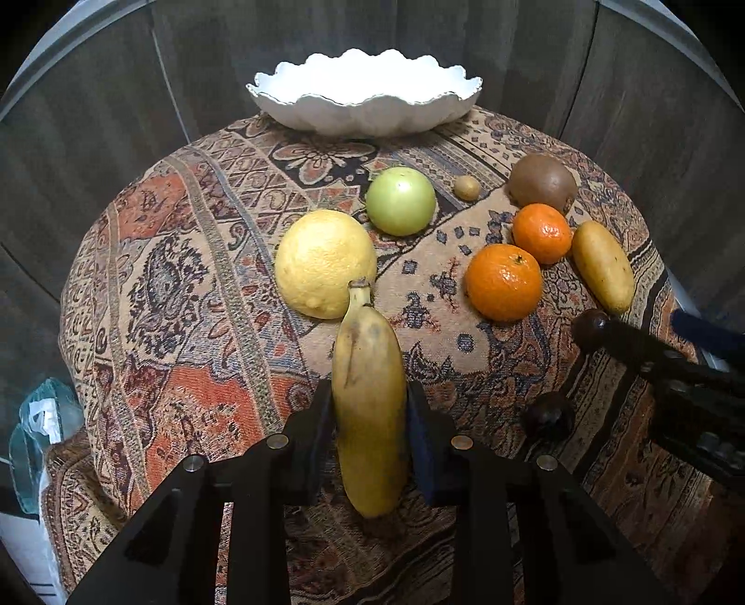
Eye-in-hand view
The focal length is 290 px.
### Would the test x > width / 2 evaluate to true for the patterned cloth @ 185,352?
no

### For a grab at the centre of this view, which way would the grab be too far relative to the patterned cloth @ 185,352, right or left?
right

